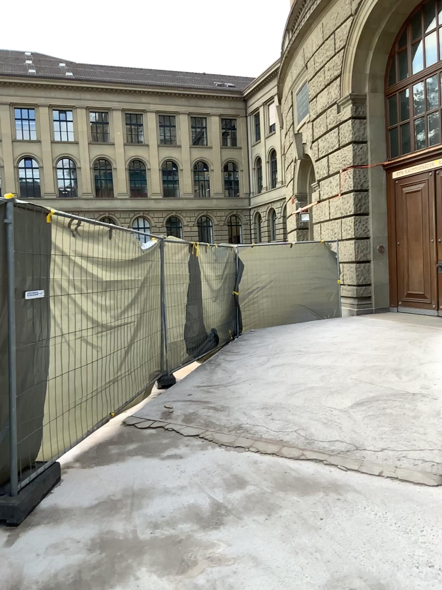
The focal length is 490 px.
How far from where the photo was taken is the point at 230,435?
4352 millimetres

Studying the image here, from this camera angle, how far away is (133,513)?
3.05 metres

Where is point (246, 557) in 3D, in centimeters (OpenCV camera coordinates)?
(13, 138, 256)

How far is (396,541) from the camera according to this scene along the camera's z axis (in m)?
2.67

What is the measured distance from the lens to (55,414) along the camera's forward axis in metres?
3.68

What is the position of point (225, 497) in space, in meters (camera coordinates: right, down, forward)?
(0.02, 1.35, 3.24)

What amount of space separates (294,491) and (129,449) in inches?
59.9

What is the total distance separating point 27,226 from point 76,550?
195 centimetres

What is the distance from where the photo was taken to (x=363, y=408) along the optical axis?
482cm

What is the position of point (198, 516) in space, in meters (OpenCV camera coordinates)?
(-0.15, 1.37, 3.01)

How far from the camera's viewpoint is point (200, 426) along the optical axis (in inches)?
181

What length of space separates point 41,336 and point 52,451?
926mm

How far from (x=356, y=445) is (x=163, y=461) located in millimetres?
1576

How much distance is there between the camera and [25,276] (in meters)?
3.17

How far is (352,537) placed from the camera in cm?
273

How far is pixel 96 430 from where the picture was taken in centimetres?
465
